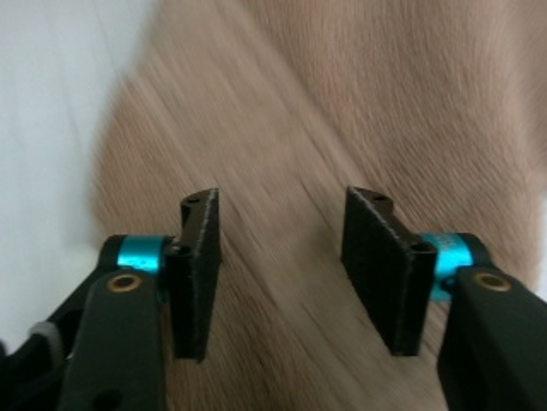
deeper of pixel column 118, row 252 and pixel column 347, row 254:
Pixel column 347, row 254.
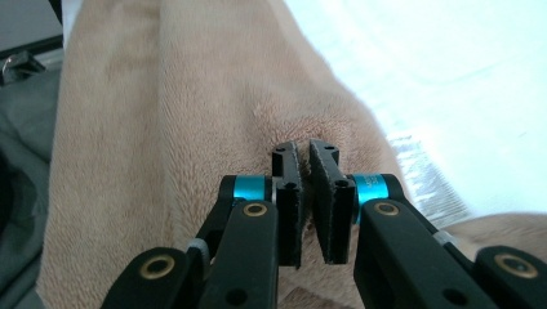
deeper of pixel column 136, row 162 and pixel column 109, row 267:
Pixel column 136, row 162.
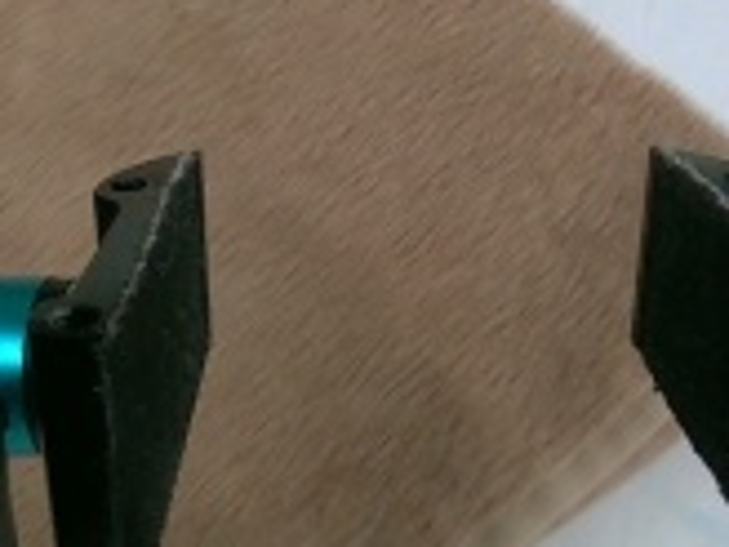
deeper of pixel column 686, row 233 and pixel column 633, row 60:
Pixel column 633, row 60.
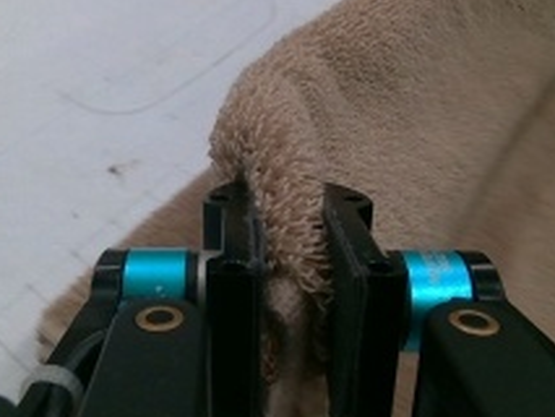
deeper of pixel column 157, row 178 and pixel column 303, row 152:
Pixel column 157, row 178.
